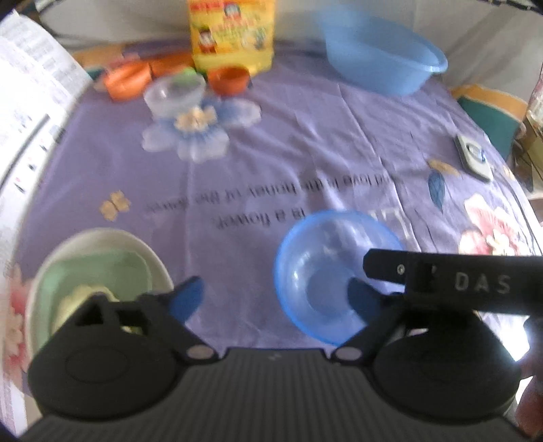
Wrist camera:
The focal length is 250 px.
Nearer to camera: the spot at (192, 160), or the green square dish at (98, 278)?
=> green square dish at (98, 278)
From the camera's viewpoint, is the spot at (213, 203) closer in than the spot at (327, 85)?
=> Yep
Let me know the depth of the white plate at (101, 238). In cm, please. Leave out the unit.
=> 19.9
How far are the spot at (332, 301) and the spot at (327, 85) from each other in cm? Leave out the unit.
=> 36.4
